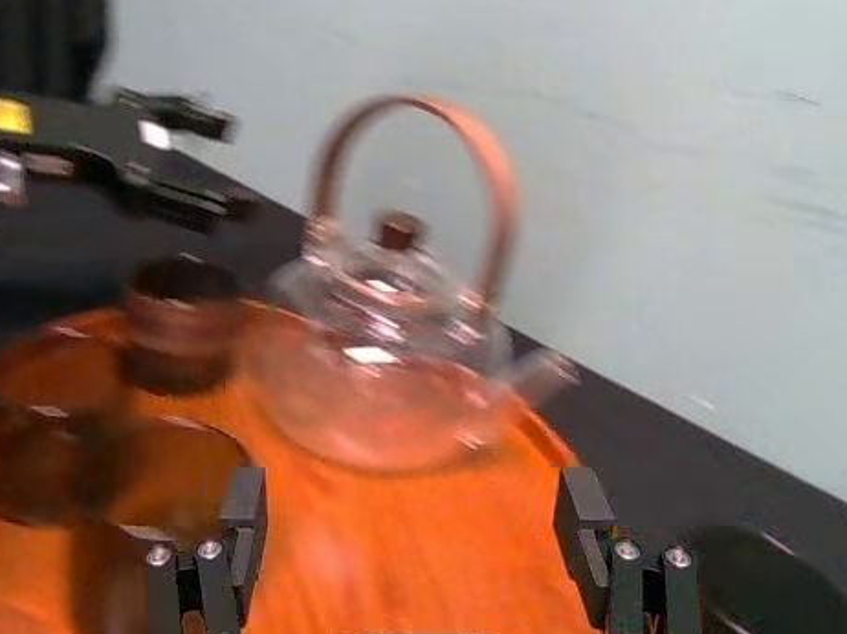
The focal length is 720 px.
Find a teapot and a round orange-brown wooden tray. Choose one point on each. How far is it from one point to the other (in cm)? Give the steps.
Teapot: at (380, 363), depth ~ 36.3 cm
Round orange-brown wooden tray: at (450, 550), depth ~ 33.6 cm
Difference in the image plane ~ 9.0 cm
Depth difference = 36.3 - 33.6 = 2.7 cm
Distance = sqrt(difference in the image plane**2 + depth difference**2) = sqrt(9.0**2 + 2.7**2) = 9.4 cm
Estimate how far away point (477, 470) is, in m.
0.397
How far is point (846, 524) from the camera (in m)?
0.414
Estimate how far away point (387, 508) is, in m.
0.356
